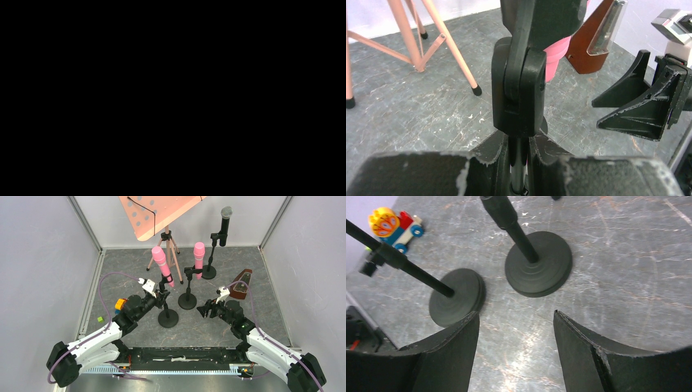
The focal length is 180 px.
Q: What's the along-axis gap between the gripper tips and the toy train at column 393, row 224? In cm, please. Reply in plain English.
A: The forward offset of the toy train at column 393, row 224 from the gripper's fingertips along the approach axis is 30.0 cm.
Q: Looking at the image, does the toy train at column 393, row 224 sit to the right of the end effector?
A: no
